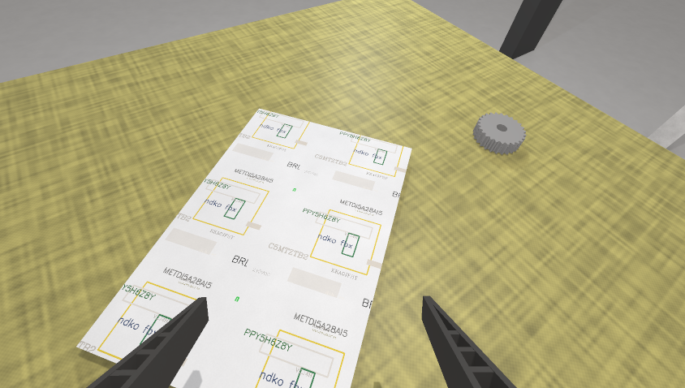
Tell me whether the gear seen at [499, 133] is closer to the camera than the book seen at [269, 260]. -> no
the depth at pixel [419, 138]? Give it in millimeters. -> about 299 mm
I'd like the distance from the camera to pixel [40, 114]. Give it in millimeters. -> about 289 mm
